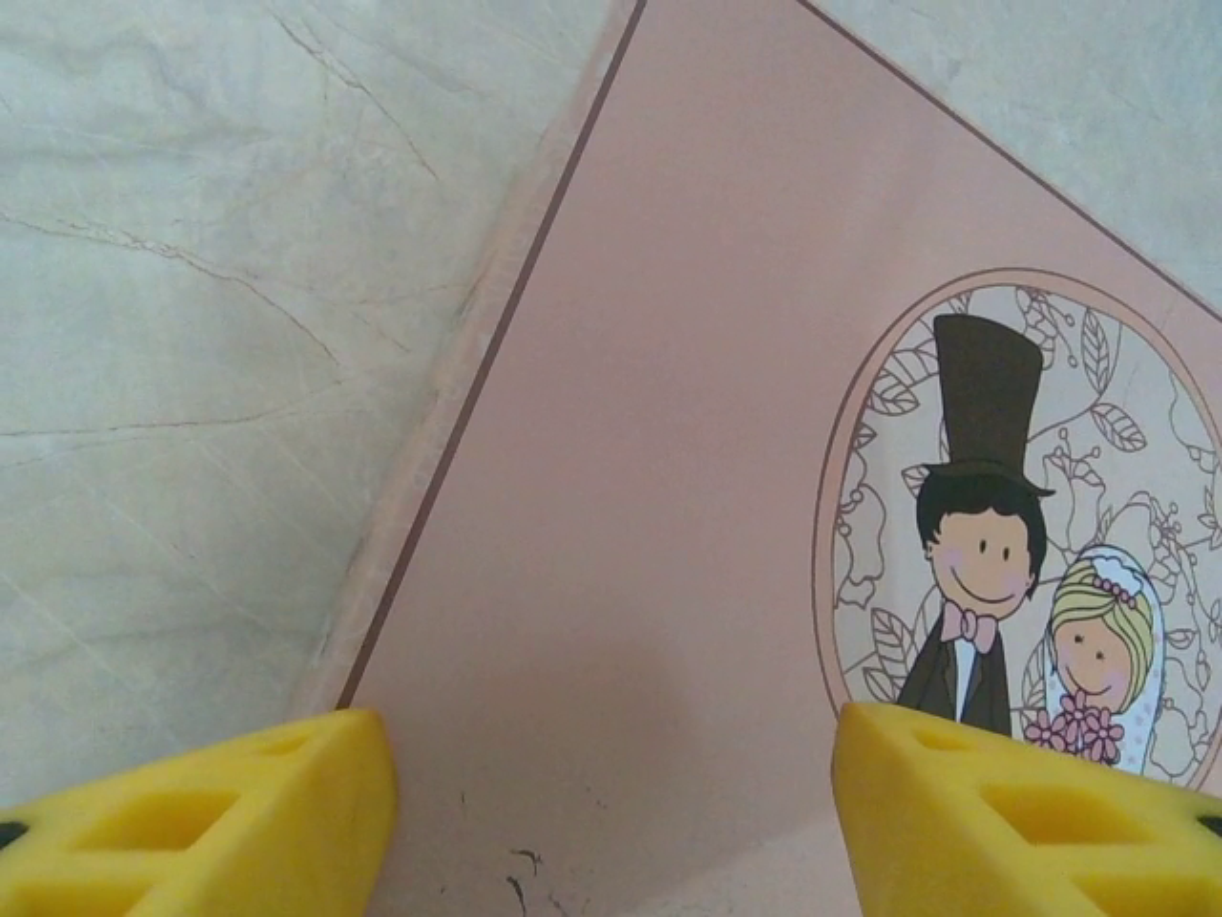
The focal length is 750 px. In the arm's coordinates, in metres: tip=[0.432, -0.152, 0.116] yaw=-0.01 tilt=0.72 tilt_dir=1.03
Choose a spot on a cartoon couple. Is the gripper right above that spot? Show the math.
Cartoon couple: pixel (982, 530)
Going straight down, the gripper lands at: (580, 732)
Gap right in the picture: about 0.080 m
Gap up in the picture: about 0.028 m
Picture right, in the arm's axes = (cos(yaw), sin(yaw)) = (cos(-0.01), sin(-0.01)) = (1.000, -0.010)
Picture up, in the arm's axes = (-sin(yaw), cos(yaw)) = (0.010, 1.000)
Move = gap right * picture right + gap up * picture up = 0.080 * (1.000, -0.010) + 0.028 * (0.010, 1.000) = (0.080, 0.027) m
Target = tip + move = (0.432, -0.152) + (0.080, 0.027) = (0.512, -0.125) m
Distance to move = sqrt(0.080^2 + 0.027^2) = 0.084 m
Lined up (within 0.02 m)? 0.084 >= 0.02, so no
